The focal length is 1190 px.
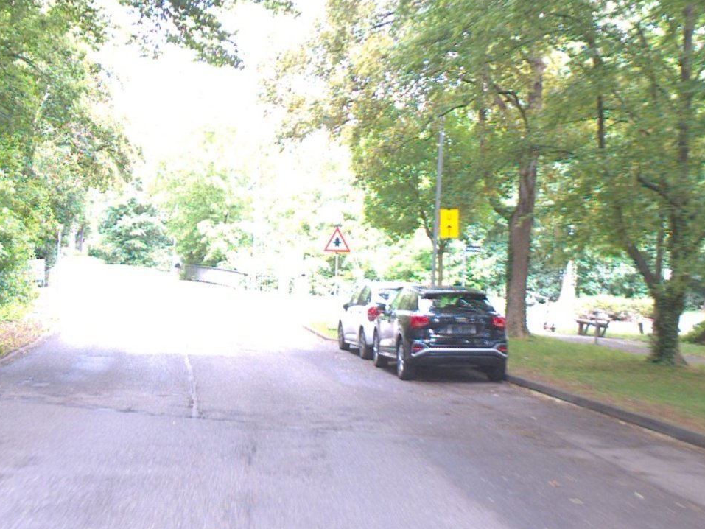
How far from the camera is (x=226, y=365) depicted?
2196cm

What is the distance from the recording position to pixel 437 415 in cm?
1449

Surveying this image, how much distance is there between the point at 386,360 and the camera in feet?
72.8

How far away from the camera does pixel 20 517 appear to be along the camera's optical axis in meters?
7.83

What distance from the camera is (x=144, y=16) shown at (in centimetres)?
2082

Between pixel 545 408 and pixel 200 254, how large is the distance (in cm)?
6533

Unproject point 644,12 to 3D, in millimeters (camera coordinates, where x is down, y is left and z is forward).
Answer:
(-3509, -4259, 17441)

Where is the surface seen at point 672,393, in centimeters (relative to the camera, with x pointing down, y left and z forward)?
(171, -443, 1647)

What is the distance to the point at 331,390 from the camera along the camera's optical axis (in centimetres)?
1760

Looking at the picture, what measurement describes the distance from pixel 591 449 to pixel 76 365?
12072mm

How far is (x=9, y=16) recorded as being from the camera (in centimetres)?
2576

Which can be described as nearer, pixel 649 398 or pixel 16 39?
pixel 649 398

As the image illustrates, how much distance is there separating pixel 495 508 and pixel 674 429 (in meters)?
5.09

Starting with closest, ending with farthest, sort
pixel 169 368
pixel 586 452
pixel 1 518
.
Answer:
1. pixel 1 518
2. pixel 586 452
3. pixel 169 368

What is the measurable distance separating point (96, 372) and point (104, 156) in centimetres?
2303

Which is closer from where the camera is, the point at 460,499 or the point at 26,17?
the point at 460,499

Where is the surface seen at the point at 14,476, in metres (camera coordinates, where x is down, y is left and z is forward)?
(1.63, 2.72, 9.53)

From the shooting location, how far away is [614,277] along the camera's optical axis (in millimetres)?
64412

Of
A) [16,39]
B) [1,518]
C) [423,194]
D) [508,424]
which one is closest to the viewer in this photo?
[1,518]

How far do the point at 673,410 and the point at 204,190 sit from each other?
63.6 meters

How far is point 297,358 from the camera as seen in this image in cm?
2402

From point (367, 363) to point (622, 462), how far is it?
1260cm

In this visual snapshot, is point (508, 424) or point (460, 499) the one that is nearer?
point (460, 499)
